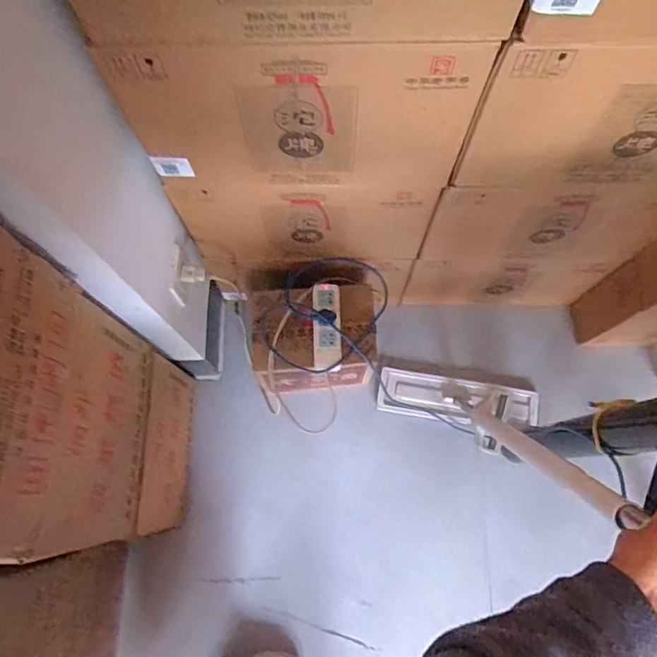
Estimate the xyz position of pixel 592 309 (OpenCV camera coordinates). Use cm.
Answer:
(61.0, -4.3, 118.0)

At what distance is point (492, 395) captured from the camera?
3.266 feet

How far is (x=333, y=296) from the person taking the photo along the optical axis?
1026 millimetres

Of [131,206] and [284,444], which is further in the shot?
[284,444]

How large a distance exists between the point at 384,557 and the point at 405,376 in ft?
1.390

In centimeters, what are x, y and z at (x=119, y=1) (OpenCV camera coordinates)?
(-20.0, -31.4, 49.0)

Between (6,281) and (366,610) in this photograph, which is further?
(366,610)

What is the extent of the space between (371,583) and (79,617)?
0.616m

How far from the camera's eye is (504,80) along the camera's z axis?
58.4 centimetres

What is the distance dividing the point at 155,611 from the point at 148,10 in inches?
46.38

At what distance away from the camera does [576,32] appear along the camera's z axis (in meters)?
0.520

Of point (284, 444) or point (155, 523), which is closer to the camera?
point (155, 523)

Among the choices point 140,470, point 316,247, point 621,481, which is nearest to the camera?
point 621,481

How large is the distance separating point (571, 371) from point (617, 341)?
0.145 meters

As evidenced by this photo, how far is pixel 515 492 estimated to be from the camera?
117.2 cm

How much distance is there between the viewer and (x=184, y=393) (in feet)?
3.745

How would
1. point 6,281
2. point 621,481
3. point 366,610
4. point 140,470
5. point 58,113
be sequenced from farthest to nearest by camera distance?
point 366,610 > point 140,470 > point 621,481 > point 58,113 > point 6,281

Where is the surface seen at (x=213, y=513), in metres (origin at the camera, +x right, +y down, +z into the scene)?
(-0.276, 0.445, 1.228)

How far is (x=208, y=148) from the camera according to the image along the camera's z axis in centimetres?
70.6

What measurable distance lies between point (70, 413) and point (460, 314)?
0.918m

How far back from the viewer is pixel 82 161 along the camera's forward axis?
2.112 feet

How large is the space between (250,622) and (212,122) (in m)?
1.048

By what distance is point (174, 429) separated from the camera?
1.059 m
